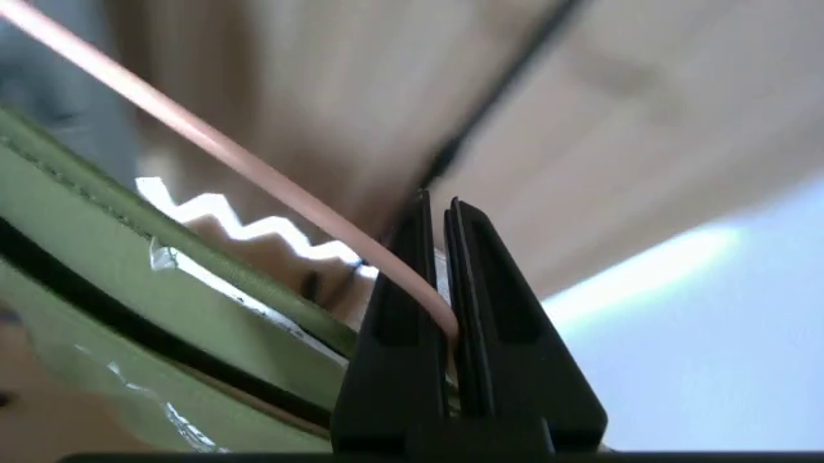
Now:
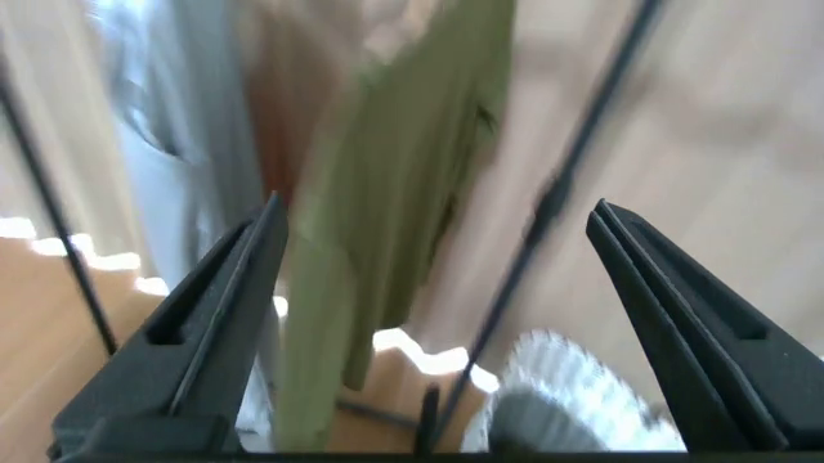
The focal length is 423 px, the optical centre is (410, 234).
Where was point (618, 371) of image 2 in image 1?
hidden
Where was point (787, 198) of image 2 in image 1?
[626, 145]
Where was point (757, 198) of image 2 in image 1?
[605, 141]
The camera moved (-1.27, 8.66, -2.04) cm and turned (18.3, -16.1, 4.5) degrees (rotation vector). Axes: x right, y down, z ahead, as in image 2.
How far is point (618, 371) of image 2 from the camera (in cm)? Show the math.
Match in image 1: hidden, so can't triangulate
Estimated depth ≈ 90.9 cm
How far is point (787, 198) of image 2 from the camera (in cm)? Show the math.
Match in image 1: (626, 145)
Lens distortion: small
Corrected for the turn = (626, 145) rotated by (-18.3, 16.1, -4.5) degrees = (794, 253)
Shift in y = 253 - 198 = 55 px
Pixels from centre = 253 - 234 = 19 px
Depth = (focal length × move down - pixels from centre × move ahead) / shift = (423 × 8.66 - 19 × (-2.04)) / 55 = (3663.18 - (-38.76)) / 55 = 3701.94 / 55 = 67.3 cm
